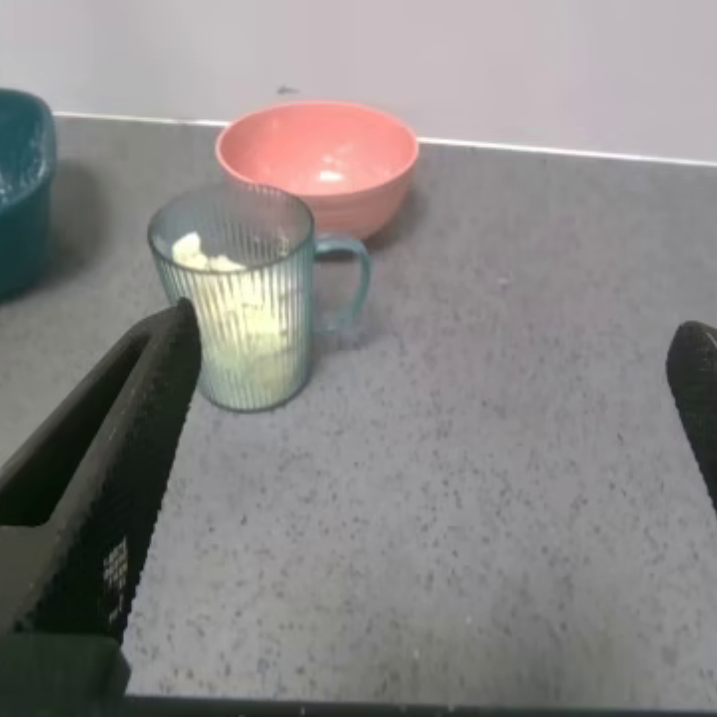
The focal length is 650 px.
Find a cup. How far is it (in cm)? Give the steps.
Position in the image: (236, 247)
Edge pixels: (235, 184), (305, 381)
Span in the image = √((305 − 235)² + (381 − 184)²) = 209 px
Real span ≈ 12.0 cm
Distance from the camera = focal length × real span / span in the image = 650 × 12.0 / 209 = 37.3 cm
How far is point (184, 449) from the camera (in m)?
0.366
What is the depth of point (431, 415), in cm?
39.0
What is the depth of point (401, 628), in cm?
29.8
